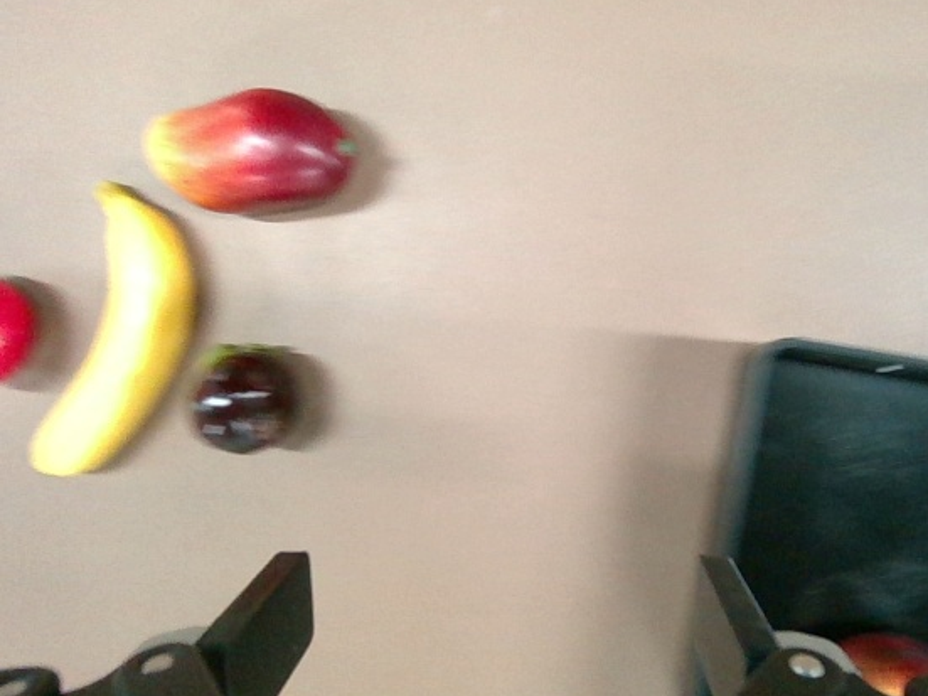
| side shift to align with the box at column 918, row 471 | right: 21.5 centimetres |
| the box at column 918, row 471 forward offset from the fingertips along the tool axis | 19.0 centimetres |
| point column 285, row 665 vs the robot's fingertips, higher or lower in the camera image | lower |
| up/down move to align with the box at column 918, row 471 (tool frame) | down: 2.5 centimetres |
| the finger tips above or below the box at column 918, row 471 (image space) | below |
